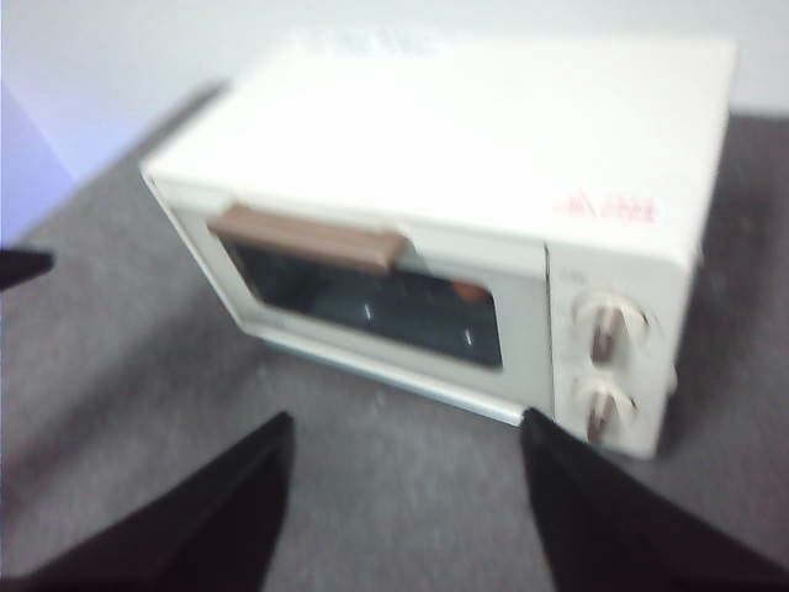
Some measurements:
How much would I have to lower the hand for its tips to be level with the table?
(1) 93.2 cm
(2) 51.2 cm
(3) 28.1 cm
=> (3) 28.1 cm
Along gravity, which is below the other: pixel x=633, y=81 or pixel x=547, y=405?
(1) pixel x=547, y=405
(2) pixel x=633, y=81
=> (1) pixel x=547, y=405
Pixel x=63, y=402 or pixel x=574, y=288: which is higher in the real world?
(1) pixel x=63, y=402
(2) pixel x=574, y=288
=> (2) pixel x=574, y=288
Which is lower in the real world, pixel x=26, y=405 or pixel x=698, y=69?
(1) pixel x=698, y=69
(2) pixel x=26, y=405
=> (2) pixel x=26, y=405
